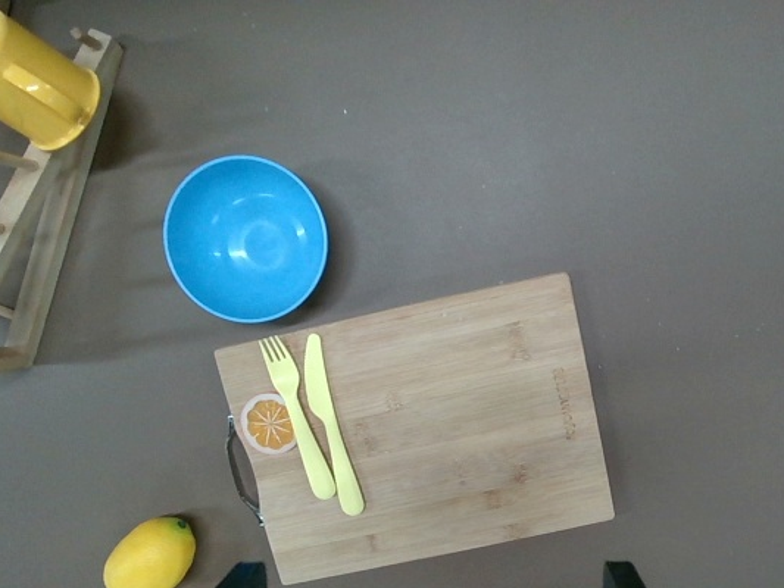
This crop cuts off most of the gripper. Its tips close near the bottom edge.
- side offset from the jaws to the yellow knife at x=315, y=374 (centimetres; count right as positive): -13.2
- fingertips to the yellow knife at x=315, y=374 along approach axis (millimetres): 354
